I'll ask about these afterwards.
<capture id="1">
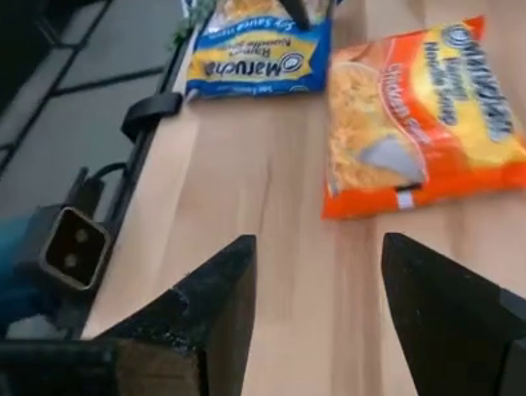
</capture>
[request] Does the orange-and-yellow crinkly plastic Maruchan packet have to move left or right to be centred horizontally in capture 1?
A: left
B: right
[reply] A
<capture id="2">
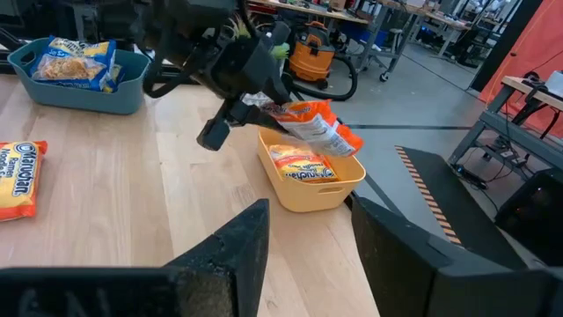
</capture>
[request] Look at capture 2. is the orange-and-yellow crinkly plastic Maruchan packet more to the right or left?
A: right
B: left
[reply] B
